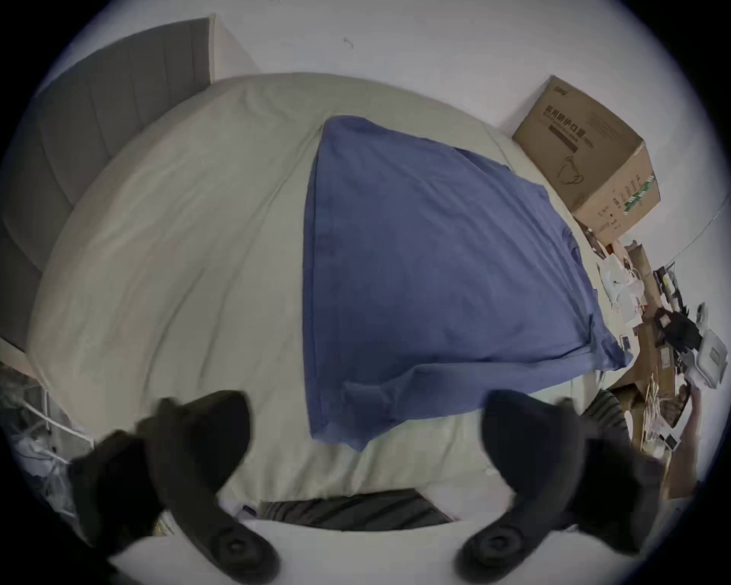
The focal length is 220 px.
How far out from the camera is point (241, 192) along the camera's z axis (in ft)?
0.691

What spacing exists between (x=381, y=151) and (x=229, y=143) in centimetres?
25.4

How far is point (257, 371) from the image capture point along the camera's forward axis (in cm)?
14.1

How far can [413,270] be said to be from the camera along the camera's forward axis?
0.692 feet

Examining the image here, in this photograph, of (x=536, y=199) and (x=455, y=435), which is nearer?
(x=455, y=435)

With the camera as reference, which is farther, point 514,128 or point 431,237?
point 514,128

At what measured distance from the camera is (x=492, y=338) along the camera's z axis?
0.652 ft

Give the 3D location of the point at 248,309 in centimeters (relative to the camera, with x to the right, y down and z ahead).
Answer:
(-9.6, 1.3, 16.0)

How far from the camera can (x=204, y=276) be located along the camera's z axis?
0.526 ft

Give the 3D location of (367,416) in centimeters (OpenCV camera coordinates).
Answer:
(0.2, 9.1, 14.4)

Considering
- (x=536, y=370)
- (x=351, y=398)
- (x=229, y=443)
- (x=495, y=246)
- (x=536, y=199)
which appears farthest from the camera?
(x=536, y=199)

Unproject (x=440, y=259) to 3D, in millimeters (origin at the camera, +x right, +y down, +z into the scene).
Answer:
(82, -37, 227)

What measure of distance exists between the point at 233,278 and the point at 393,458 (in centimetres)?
20.0

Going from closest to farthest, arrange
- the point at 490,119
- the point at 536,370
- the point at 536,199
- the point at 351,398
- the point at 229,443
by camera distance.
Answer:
1. the point at 229,443
2. the point at 351,398
3. the point at 536,370
4. the point at 536,199
5. the point at 490,119

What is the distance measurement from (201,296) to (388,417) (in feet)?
0.601

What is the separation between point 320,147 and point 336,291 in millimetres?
240

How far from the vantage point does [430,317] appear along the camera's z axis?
192mm

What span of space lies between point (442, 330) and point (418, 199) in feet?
0.583

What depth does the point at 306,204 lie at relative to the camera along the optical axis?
0.724 ft

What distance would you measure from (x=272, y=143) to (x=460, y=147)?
42.7cm

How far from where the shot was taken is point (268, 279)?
0.174m

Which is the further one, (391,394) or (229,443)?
(391,394)

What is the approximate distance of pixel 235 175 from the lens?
0.722ft
